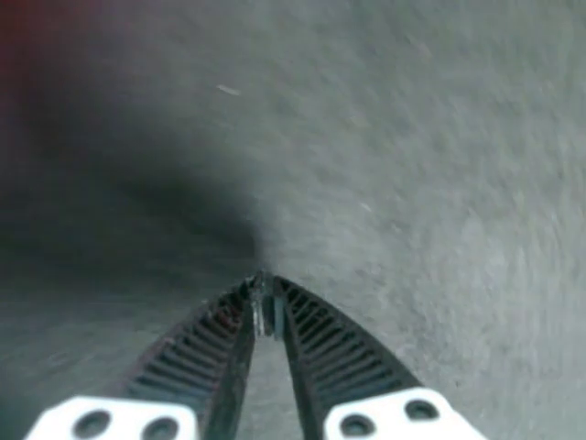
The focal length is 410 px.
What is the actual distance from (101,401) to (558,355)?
0.473 feet

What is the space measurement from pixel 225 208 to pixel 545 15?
0.365ft

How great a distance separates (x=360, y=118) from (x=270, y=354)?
8.2cm

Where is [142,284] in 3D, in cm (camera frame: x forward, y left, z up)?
(13.5, 4.7, -2.3)

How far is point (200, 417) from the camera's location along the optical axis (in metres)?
0.077

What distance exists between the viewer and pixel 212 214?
130mm

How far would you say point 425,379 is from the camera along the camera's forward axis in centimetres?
14.3

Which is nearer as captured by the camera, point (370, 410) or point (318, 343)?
point (370, 410)

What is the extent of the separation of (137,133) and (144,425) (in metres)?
0.083

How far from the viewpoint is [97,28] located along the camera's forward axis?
11.8 cm

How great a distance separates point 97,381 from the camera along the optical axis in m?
0.142

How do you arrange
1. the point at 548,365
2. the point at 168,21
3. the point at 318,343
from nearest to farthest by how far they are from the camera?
the point at 318,343 → the point at 168,21 → the point at 548,365

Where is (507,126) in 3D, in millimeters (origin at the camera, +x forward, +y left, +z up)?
(128, -67, 27)

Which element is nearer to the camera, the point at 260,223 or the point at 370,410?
the point at 370,410

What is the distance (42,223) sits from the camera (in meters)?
0.130

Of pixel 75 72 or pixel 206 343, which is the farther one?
pixel 75 72

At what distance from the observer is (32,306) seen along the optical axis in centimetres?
13.6

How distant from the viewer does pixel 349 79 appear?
0.123 meters

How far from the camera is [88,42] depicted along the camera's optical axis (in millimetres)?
119

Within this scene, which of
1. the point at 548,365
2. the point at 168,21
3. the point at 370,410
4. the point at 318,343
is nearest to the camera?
the point at 370,410

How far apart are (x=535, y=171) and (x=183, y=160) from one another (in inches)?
4.30

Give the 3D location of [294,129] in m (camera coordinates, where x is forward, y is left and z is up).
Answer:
(0.125, -0.002, 0.025)
